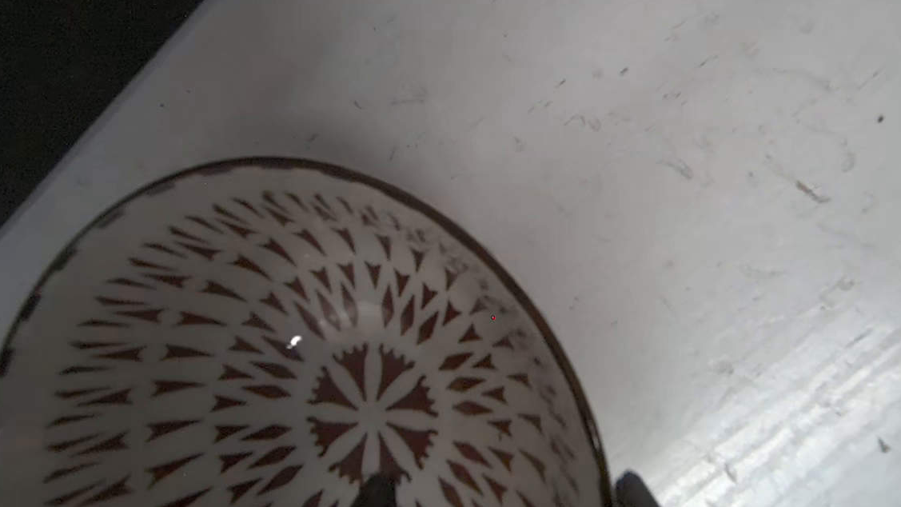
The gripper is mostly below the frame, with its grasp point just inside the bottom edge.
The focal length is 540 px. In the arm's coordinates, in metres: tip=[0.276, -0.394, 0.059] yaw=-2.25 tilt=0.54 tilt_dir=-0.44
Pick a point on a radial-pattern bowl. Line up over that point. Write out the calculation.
Radial-pattern bowl: pixel (275, 387)
Going straight down, the gripper lands at: (512, 437)
Offset right in the image ≈ -0.059 m
Offset up in the image ≈ 0.008 m
Image right, in the arm's axes = (cos(yaw), sin(yaw)) = (cos(-2.25), sin(-2.25)) = (-0.628, -0.778)
Image up, in the arm's axes = (-sin(yaw), cos(yaw)) = (0.778, -0.628)
Move = offset right × image right + offset up × image up = -0.059 × (-0.628, -0.778) + 0.008 × (0.778, -0.628) = (0.043, 0.041) m
New position = tip + move = (0.276, -0.394) + (0.043, 0.041) = (0.319, -0.353) m
Length of the move = √(0.043² + 0.041²) = 0.059 m
Lined up before moving (within 0.02 m)? 0.059 ≥ 0.02, so no
